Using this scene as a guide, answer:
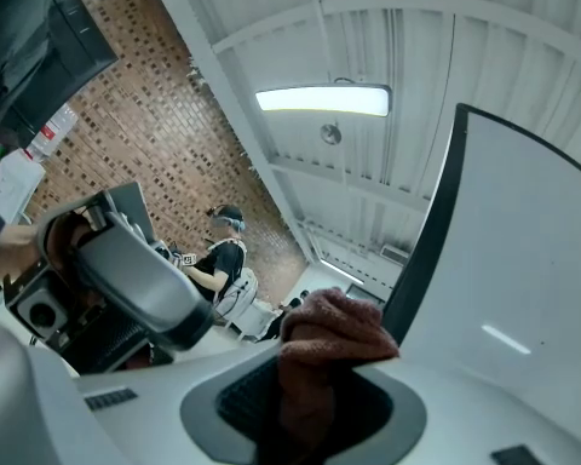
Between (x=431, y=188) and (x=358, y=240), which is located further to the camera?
(x=358, y=240)

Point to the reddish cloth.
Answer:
(334, 326)

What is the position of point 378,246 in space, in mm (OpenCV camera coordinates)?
(1536, 230, 2984)

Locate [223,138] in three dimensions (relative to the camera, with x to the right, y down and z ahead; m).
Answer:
(-0.787, -1.099, 1.985)

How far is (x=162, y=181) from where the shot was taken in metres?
1.67

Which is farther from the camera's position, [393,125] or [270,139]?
[270,139]

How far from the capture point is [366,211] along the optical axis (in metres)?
2.47

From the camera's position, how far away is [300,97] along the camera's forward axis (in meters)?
1.19

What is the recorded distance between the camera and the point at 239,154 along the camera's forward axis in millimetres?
2235

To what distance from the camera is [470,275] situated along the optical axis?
0.09 metres

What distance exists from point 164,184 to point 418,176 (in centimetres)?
251.2

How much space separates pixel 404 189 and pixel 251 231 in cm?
227.4

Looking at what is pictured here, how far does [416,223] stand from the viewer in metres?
1.96

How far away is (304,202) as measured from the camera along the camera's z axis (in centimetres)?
342.3

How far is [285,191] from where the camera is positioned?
3196mm

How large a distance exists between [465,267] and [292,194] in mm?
3332

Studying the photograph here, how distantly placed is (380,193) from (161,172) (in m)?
2.27

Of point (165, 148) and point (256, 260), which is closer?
point (165, 148)
